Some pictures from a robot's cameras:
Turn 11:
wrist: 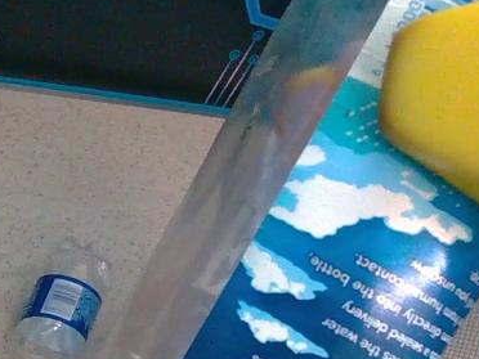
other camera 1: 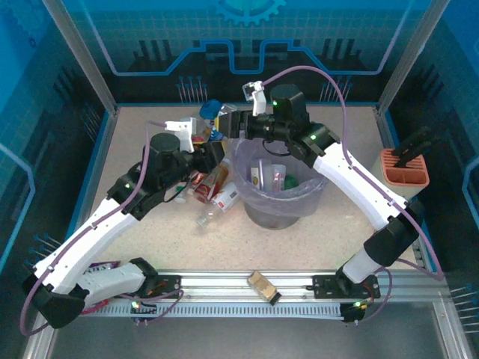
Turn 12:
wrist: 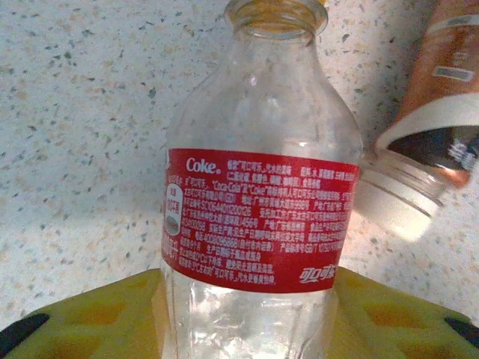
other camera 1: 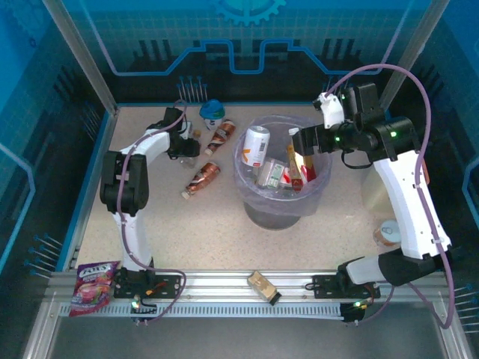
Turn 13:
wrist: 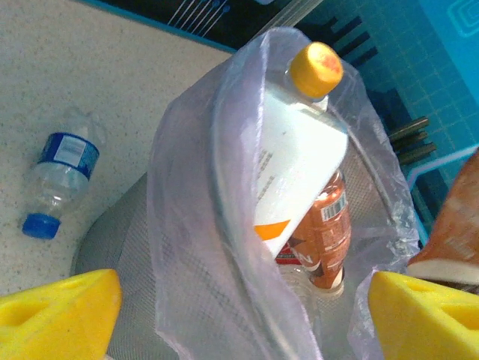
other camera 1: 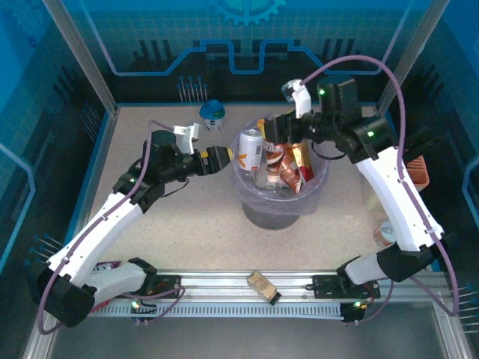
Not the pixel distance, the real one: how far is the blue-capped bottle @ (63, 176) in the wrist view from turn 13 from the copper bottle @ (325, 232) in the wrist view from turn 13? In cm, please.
27.3 cm
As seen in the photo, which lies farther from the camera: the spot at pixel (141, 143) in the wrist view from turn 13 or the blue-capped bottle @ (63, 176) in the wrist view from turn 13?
the spot at pixel (141, 143) in the wrist view from turn 13
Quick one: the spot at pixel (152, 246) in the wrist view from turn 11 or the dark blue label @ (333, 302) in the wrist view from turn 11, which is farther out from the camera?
the spot at pixel (152, 246) in the wrist view from turn 11
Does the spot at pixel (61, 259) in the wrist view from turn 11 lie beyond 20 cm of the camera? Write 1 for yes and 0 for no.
1
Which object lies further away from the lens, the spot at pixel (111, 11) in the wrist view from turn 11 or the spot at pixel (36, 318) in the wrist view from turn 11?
the spot at pixel (111, 11) in the wrist view from turn 11
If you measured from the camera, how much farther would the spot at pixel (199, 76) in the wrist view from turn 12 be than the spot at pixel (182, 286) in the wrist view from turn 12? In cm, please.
5.6 cm
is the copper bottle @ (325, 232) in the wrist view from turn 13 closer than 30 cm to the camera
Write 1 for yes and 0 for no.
1
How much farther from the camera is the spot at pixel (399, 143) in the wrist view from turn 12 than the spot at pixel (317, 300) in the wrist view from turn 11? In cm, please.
4.5 cm
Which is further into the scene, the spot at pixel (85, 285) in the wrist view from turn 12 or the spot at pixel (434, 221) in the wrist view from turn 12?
the spot at pixel (434, 221) in the wrist view from turn 12
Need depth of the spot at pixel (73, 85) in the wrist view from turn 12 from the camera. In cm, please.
12.1 cm
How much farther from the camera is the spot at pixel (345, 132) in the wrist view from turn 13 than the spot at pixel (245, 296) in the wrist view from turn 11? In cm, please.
8.5 cm
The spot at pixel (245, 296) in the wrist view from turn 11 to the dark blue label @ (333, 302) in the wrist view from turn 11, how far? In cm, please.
1.2 cm
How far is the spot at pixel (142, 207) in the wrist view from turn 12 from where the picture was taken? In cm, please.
12.7 cm
